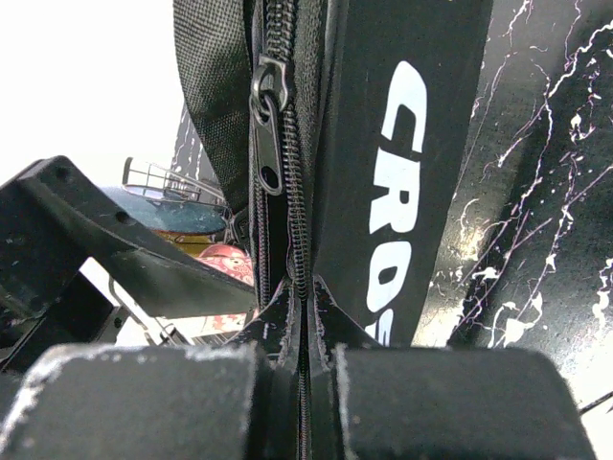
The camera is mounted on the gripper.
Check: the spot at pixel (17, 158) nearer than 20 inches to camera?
no

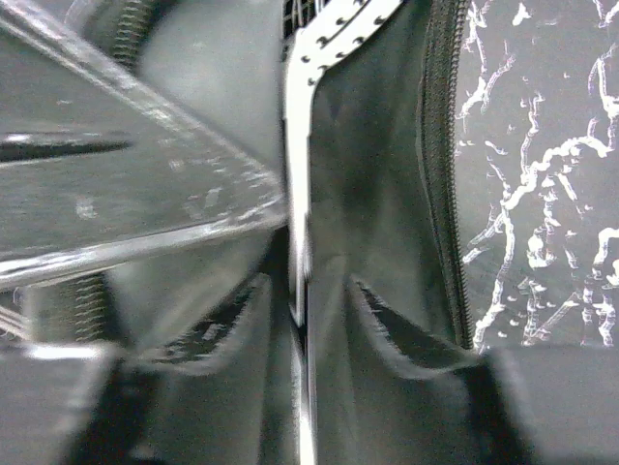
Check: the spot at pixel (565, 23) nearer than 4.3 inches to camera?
no

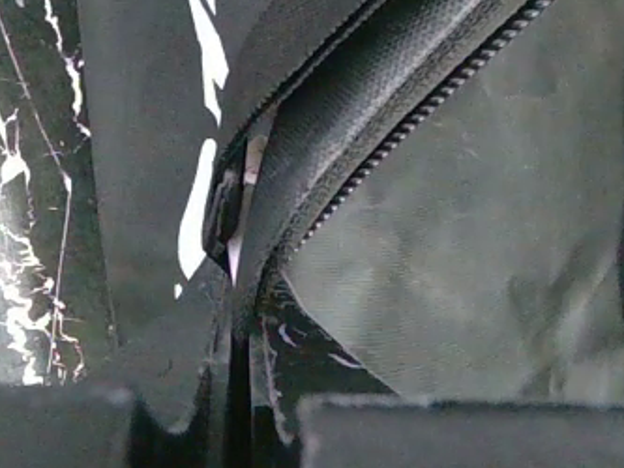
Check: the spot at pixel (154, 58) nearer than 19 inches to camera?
yes

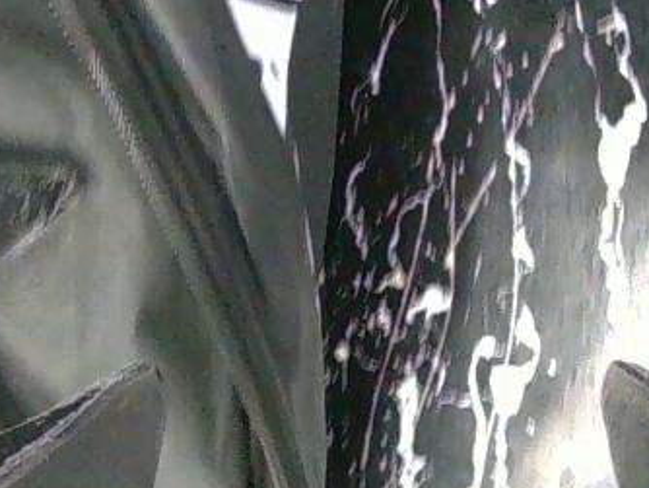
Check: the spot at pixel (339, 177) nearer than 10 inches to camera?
no

